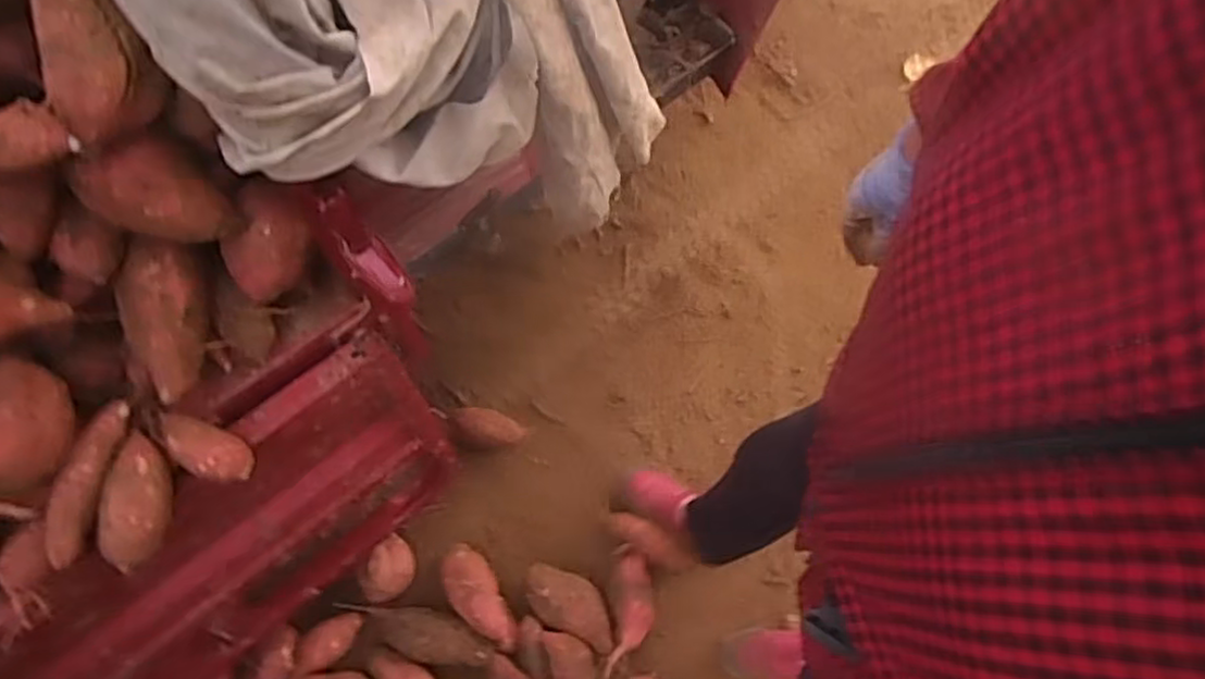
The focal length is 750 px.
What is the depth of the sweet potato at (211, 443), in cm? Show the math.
Opposite edges: (156, 430), (254, 467)
Physical size ~ 11.1 cm
Size in pixels = sqrt((254 - 156)**2 + (467 - 430)**2) = 105 px
Depth = focal length * physical size / size in pixels = 750 * 11.1 / 105 = 79.3 cm
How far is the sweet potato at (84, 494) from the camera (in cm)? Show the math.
Opposite edges: (118, 400), (53, 569)
Physical size ~ 17.9 cm
Size in pixels = sqrt((118 - 53)**2 + (569 - 400)**2) = 181 px
Depth = focal length * physical size / size in pixels = 750 * 17.9 / 181 = 74.2 cm
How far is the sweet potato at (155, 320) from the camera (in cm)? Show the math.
Opposite edges: (157, 238), (164, 405)
Physical size ~ 17.2 cm
Size in pixels = sqrt((164 - 157)**2 + (405 - 238)**2) = 167 px
Depth = focal length * physical size / size in pixels = 750 * 17.2 / 167 = 77.2 cm
